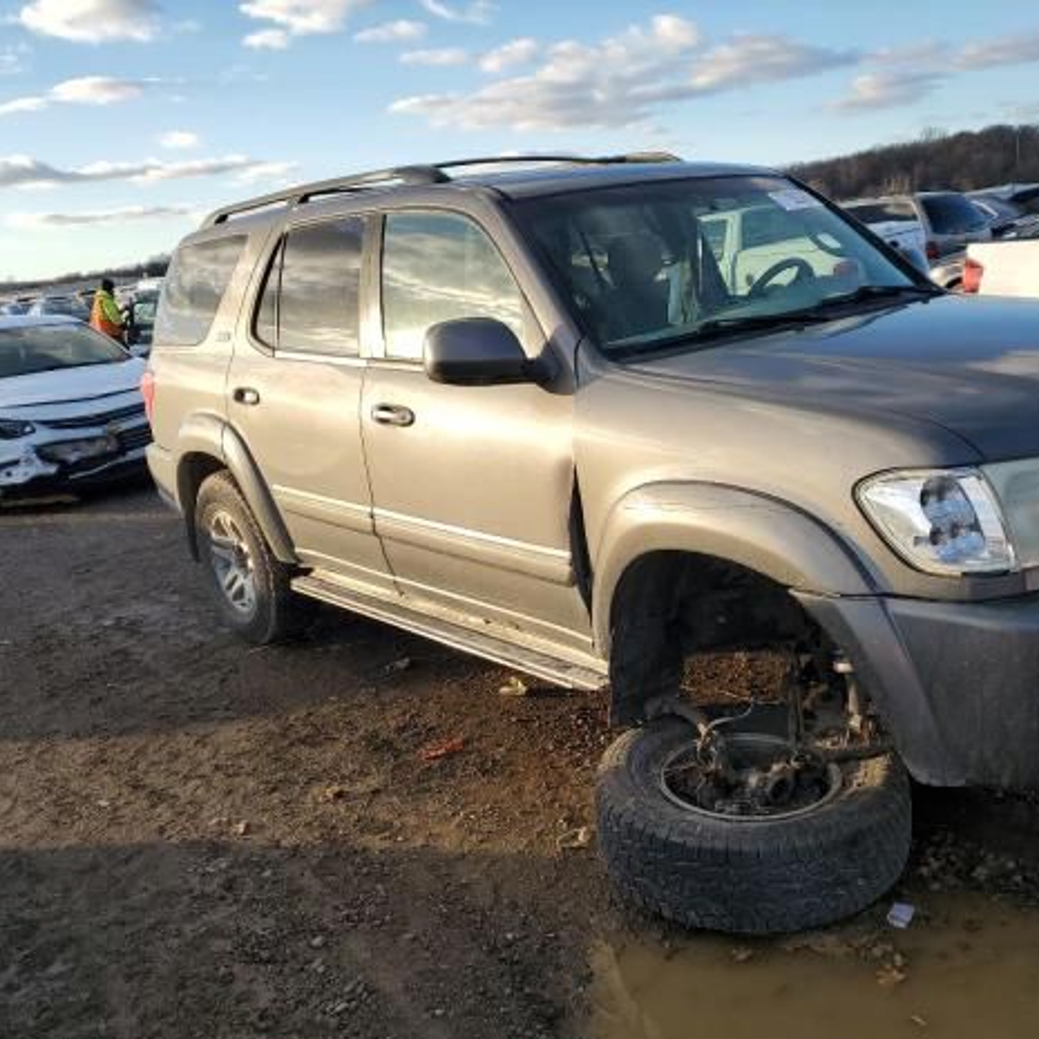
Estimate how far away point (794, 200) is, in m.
4.535
